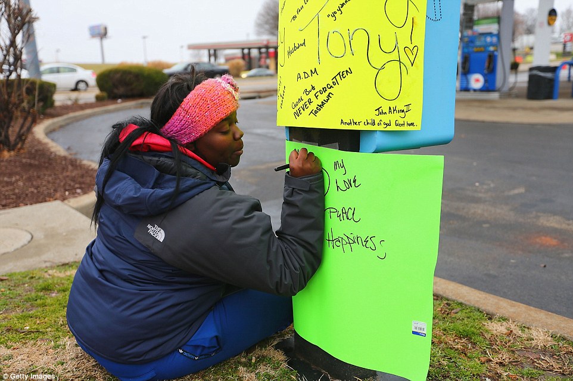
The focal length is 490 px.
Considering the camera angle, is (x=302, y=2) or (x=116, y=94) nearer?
(x=302, y=2)

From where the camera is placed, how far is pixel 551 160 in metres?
6.96

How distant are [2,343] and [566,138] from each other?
8.81m

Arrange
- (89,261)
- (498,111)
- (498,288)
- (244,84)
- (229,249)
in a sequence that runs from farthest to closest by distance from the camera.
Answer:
(244,84) → (498,111) → (498,288) → (89,261) → (229,249)

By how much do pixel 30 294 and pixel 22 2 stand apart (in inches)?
269

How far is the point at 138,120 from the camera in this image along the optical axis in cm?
211

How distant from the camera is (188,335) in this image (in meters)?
2.10

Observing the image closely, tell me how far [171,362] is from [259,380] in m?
0.41

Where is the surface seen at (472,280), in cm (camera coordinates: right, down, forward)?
(131, 64, 350)

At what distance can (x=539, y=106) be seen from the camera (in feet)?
41.9

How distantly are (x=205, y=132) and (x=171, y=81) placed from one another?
0.89ft

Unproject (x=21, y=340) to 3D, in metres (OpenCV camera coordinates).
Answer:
(-1.42, 0.80, 2.64)

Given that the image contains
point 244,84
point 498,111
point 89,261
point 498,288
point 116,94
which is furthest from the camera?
point 244,84

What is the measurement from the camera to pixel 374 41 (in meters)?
1.81

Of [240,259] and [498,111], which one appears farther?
[498,111]

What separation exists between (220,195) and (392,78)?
0.78 metres

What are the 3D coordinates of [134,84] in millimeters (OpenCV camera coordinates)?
(-6014, -4182, 19609)

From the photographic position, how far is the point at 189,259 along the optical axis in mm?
1888

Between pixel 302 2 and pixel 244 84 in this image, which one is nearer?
pixel 302 2

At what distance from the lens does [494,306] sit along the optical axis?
9.43 ft

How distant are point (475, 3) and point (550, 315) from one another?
1385 centimetres

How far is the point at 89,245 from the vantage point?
239 cm

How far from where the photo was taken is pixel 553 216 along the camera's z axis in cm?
476
